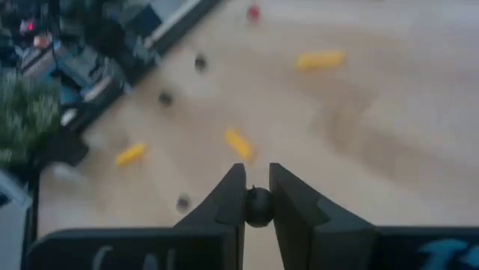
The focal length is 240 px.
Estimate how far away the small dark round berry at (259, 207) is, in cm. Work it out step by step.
Actual size ≈ 1.5 cm
Endpoints: (259, 187), (259, 227)
Apparent size = 227 − 187 = 40 px
Distance = focal length × actual size ÷ apparent size = 240 × 1.5 ÷ 40 = 9.0 cm
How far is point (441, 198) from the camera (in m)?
0.20
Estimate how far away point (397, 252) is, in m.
0.04
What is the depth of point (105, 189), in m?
0.44
